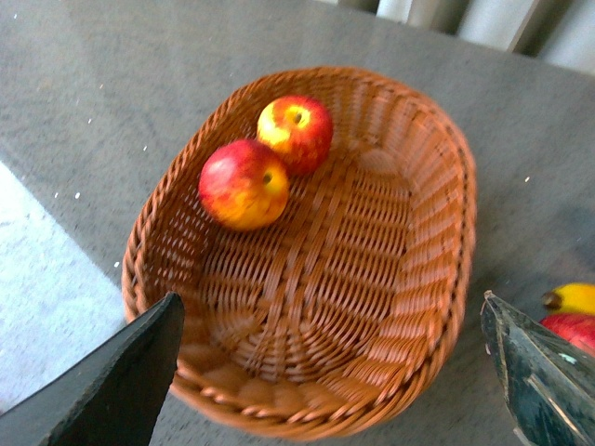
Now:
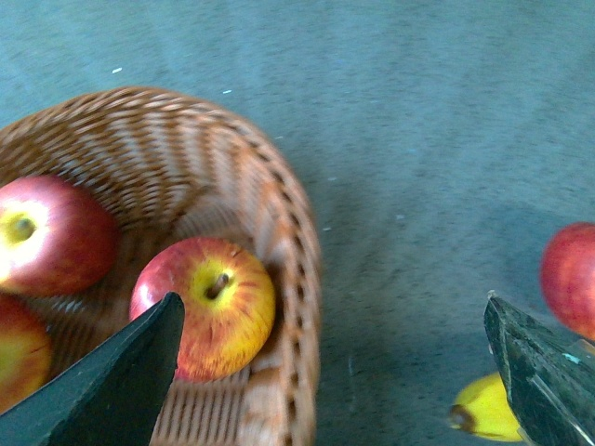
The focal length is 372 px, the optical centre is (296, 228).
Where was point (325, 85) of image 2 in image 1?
[497, 107]
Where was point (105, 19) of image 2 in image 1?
[346, 32]
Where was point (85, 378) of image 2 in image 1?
on the gripper
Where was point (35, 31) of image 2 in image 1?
[299, 28]
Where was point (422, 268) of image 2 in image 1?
[558, 228]
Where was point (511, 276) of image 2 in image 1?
out of view
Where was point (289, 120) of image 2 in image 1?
[470, 120]
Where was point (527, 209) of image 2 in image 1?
out of view
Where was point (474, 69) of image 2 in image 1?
out of view
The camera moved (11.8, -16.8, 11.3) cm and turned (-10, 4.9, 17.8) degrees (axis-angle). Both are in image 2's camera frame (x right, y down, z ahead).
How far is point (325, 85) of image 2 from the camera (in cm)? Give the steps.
Same point in image 1: (497, 107)
Lens distortion: small
Without the rotation = (497, 107) rotated by (10, -4.9, -17.8) degrees = (415, -18)
Disparity in y = -18 - 85 = -103 px
Pixels from centre = -18 - 228 = -246 px
Depth = (focal length × move down - pixels from centre × move ahead) / disparity = (372 × (-16.8) - (-246) × 11.3) / (-103) = (-6249.6 - (-2779.8)) / (-103) = -3469.8 / (-103) = 33.7 cm
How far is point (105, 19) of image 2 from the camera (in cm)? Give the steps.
Same point in image 1: (346, 32)
Lens distortion: small
Without the rotation = (346, 32) rotated by (10, -4.9, -17.8) degrees = (238, -61)
Disparity in x = 238 - 105 = 133 px
Pixels from centre = 238 - 296 = -58 px
Depth = (focal length × move right - pixels from centre × move ahead) / disparity = (372 × 11.8 - (-58) × 11.3) / 133 = (4389.6 - (-655.4)) / 133 = 5045 / 133 = 37.9 cm
